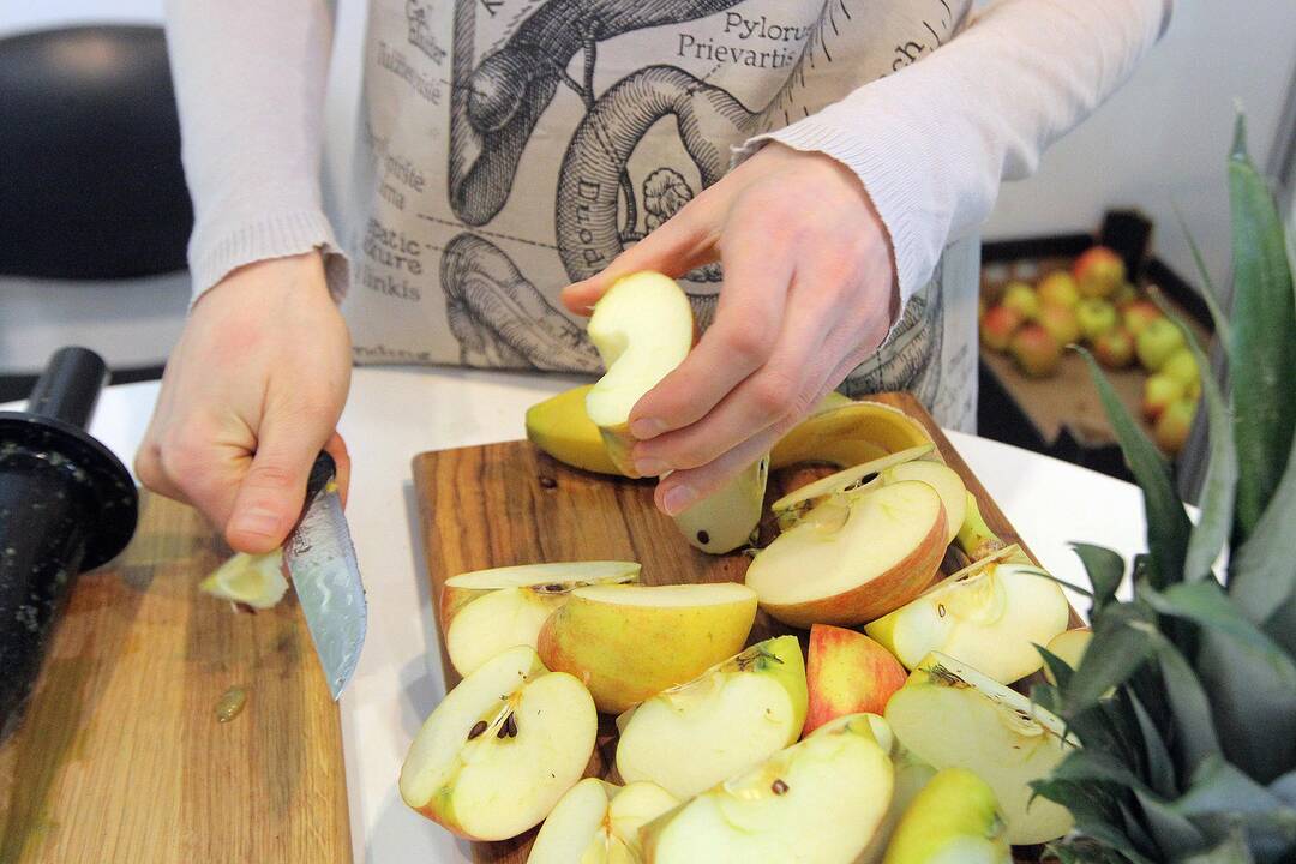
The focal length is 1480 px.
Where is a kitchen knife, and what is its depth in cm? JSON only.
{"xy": [328, 576], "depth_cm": 54.1}
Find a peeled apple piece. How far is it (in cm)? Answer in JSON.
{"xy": [634, 352], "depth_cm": 53.0}
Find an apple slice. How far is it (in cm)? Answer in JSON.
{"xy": [645, 636], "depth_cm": 51.4}
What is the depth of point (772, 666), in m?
0.507
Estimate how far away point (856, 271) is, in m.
0.502
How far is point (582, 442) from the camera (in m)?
0.647
